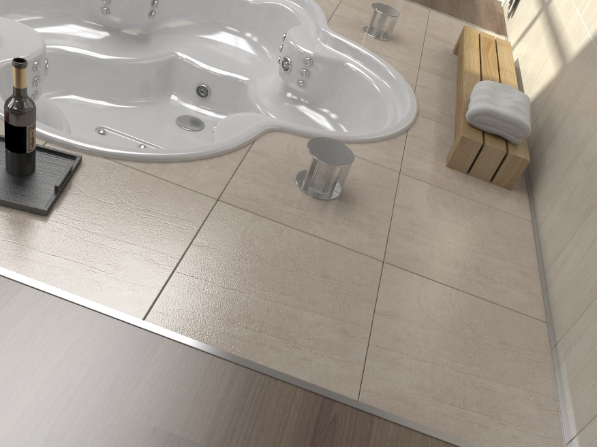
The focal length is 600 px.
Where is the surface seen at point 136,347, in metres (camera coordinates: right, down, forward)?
(-0.34, 0.26, 1.27)

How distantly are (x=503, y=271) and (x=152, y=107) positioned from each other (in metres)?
2.08

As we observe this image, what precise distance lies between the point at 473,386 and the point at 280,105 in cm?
195

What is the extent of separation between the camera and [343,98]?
2912 mm

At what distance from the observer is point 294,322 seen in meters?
1.44

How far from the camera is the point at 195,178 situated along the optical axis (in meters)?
1.76

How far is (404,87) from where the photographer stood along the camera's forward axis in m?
2.62

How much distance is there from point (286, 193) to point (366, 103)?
1147 millimetres

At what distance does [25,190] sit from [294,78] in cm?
166

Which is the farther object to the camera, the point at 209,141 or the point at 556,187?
the point at 209,141

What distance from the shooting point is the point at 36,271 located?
134 centimetres

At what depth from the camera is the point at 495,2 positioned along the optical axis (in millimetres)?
4240

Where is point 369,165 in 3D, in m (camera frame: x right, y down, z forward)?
(0.25, -0.20, 2.08)

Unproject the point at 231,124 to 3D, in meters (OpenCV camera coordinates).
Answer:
(-0.24, -0.35, 2.12)

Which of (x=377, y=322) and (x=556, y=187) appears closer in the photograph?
(x=377, y=322)

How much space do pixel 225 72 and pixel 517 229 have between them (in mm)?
1805

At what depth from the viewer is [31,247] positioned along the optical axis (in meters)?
1.39

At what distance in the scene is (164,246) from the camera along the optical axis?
1.51 meters

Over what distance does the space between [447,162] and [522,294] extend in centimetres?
64

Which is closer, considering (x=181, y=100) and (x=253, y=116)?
(x=253, y=116)

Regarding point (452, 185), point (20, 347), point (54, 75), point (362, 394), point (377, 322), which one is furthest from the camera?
point (54, 75)

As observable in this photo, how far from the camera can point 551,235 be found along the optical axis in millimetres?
1929

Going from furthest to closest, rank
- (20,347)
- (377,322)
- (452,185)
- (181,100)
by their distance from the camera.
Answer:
(181,100), (452,185), (377,322), (20,347)
